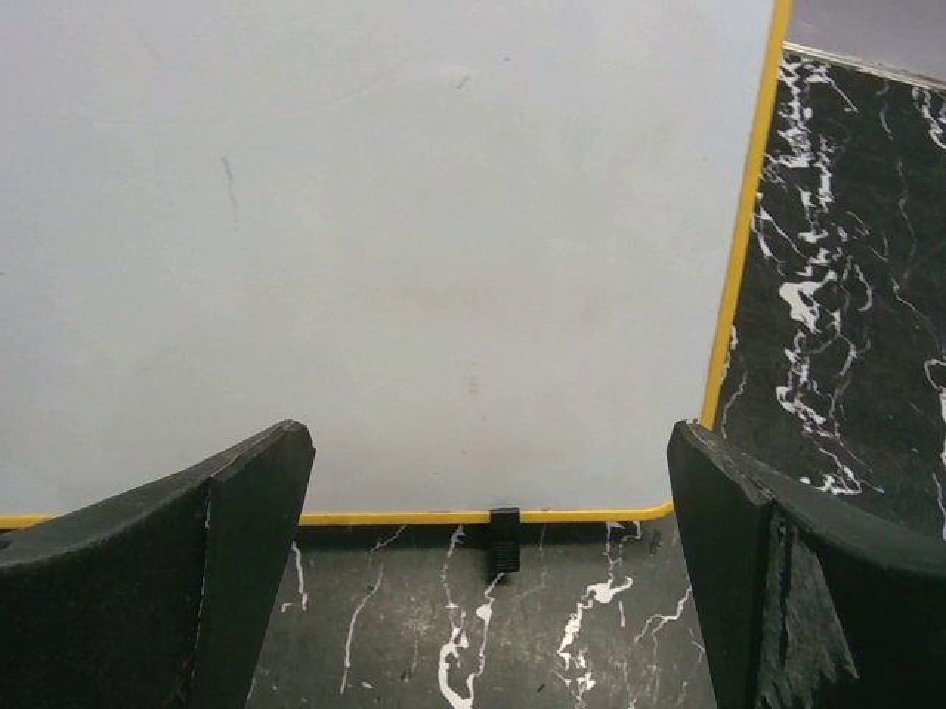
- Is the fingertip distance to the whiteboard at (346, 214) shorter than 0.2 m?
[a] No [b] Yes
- b
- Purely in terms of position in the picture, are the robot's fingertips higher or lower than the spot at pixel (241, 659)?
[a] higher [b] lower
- a
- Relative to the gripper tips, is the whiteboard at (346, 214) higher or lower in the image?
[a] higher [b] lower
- a
